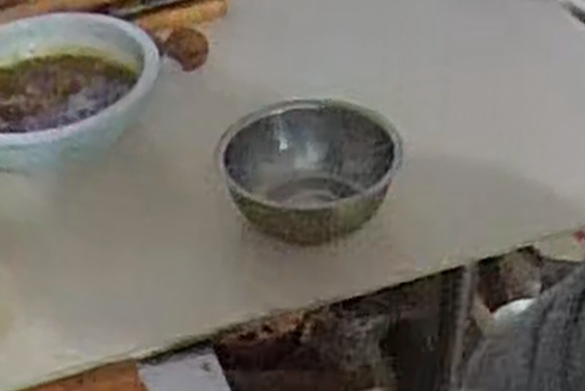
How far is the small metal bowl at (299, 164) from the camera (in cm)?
96.7
